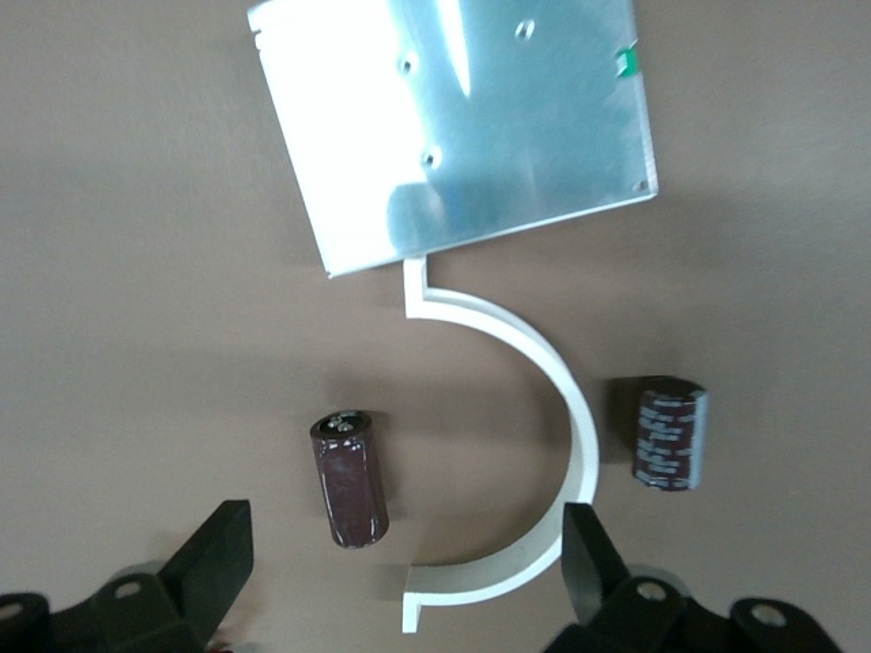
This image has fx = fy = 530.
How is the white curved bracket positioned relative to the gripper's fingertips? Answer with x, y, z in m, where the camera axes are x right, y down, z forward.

(0.073, -0.025, 0.072)

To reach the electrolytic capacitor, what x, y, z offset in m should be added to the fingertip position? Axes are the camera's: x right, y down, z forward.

(-0.032, 0.008, 0.086)

